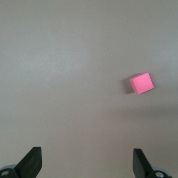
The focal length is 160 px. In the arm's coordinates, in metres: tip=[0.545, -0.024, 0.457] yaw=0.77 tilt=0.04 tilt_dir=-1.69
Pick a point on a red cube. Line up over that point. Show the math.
Red cube: pixel (141, 83)
Going straight down, the gripper lands at: (98, 100)
Gap right in the picture ≈ 0.154 m
Gap up in the picture ≈ 0.065 m
Picture right, in the arm's axes = (cos(yaw), sin(yaw)) = (cos(0.77), sin(0.77)) = (0.718, 0.696)
Picture up, in the arm's axes = (-sin(yaw), cos(yaw)) = (-0.696, 0.718)
Move = gap right × picture right + gap up × picture up = 0.154 × (0.718, 0.696) + 0.065 × (-0.696, 0.718) = (0.065, 0.154) m
Goal = tip + move = (0.545, -0.024) + (0.065, 0.154) = (0.610, 0.130) m
Distance to move = √(0.065² + 0.154²) = 0.167 m
Lined up to begin with (within 0.02 m)? 0.167 ≥ 0.02, so no
